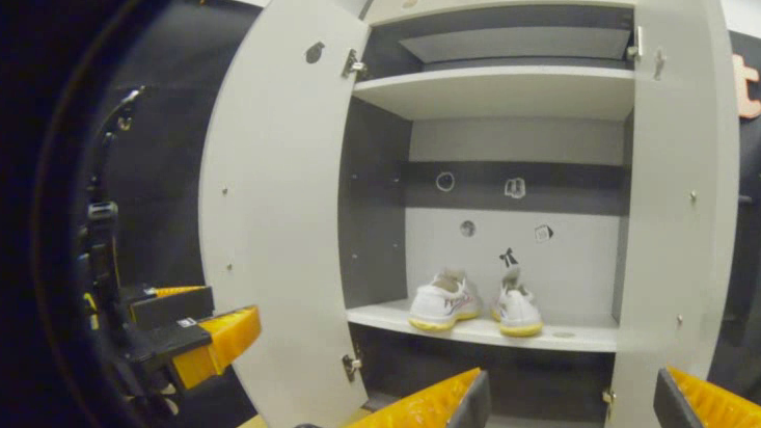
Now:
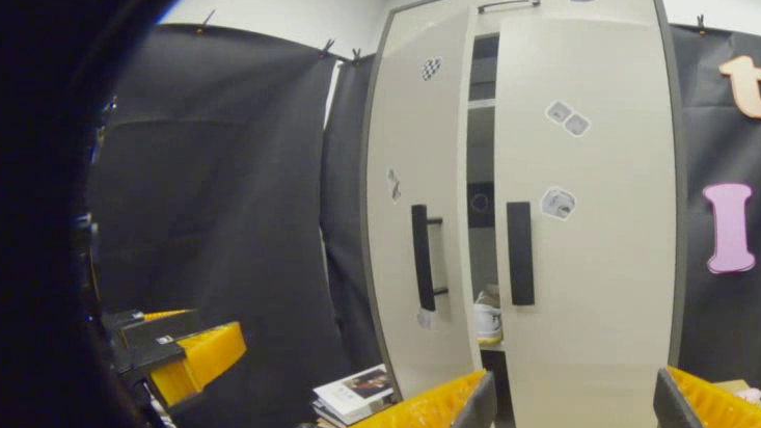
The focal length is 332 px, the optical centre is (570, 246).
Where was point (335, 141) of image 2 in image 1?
hidden
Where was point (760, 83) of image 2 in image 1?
[749, 83]
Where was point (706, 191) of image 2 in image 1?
hidden
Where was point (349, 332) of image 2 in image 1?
hidden
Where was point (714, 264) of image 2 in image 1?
hidden
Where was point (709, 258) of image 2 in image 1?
hidden
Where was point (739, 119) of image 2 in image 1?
hidden
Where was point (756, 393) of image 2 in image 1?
hidden
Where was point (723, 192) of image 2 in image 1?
hidden
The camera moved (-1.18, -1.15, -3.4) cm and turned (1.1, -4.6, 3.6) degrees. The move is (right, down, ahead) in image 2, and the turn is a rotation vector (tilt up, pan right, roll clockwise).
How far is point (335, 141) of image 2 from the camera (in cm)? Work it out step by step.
Match in image 1: hidden, so can't triangulate
Depth by eye: about 95.0 cm
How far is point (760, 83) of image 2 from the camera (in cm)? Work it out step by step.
Match in image 1: (749, 83)
Lens distortion: too large to triangulate
Depth by eye: about 91.2 cm
